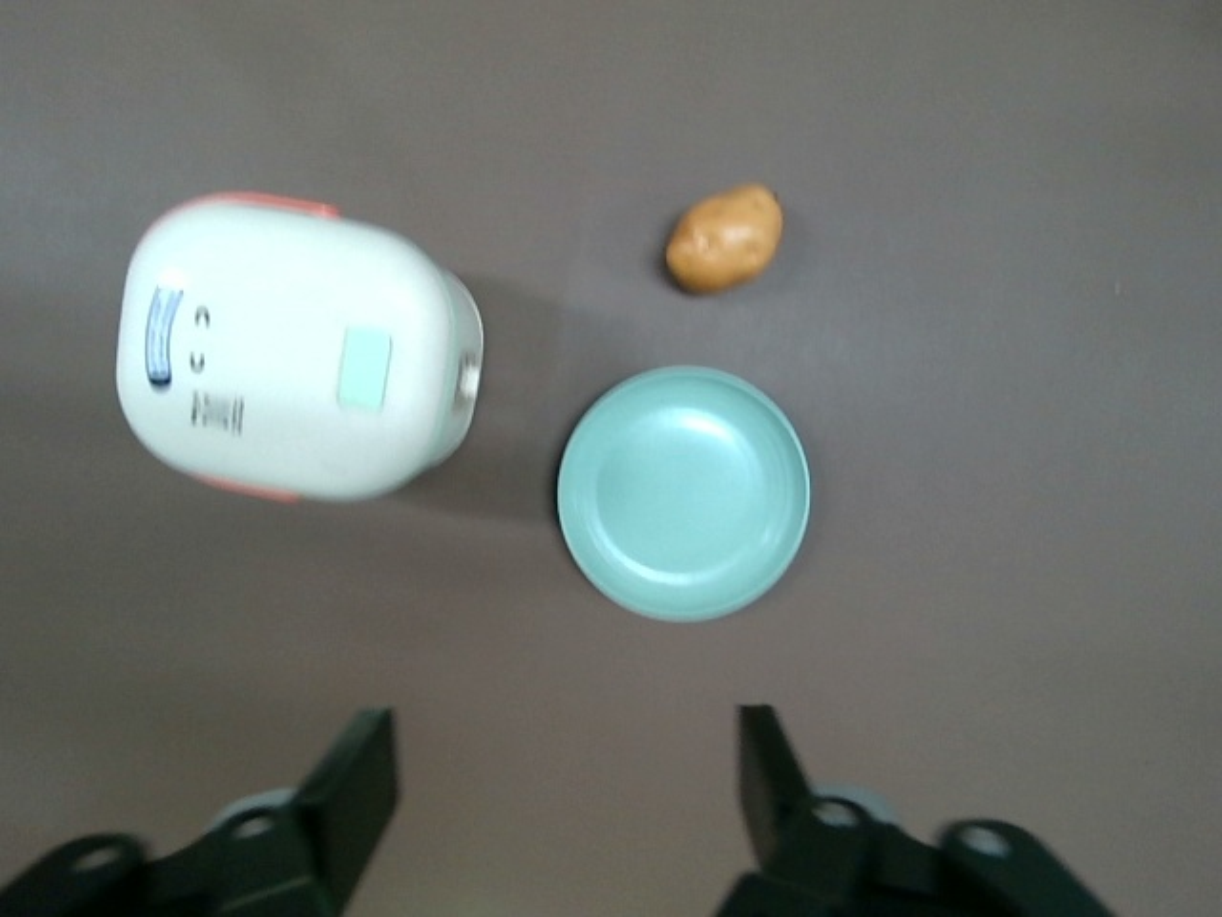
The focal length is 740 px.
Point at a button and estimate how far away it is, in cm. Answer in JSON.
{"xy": [361, 365], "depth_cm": 40.9}
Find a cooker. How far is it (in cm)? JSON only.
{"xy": [287, 354], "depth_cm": 40.8}
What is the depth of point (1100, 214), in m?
0.576
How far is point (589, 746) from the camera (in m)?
0.627
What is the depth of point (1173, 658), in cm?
61.4
